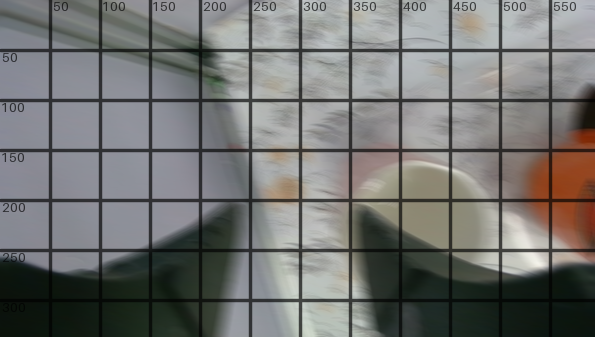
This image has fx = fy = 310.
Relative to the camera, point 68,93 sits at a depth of 22.6 cm.
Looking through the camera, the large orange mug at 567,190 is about 17.6 cm away.
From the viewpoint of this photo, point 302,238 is 31.2 cm away.
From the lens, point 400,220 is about 21.9 cm away.
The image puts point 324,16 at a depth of 28.4 cm.
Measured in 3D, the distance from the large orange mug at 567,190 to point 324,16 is 23.0 cm.
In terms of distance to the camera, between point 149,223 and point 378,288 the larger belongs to point 149,223.
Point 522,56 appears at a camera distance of 23.1 cm.
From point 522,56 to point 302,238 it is 24.3 cm.
